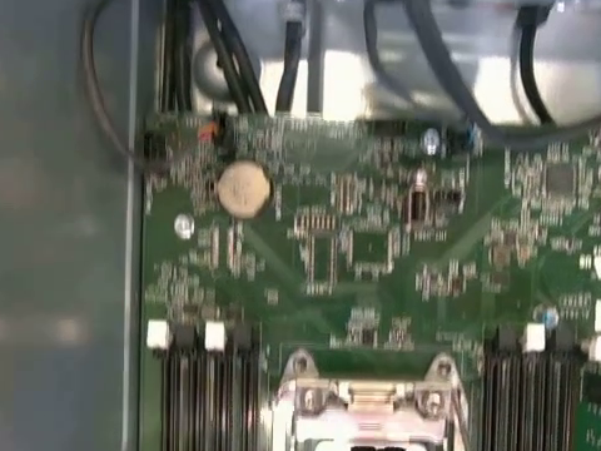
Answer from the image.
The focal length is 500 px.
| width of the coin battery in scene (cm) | 2 |
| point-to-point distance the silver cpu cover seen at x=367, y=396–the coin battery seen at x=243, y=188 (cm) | 9 |
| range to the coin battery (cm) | 19 |
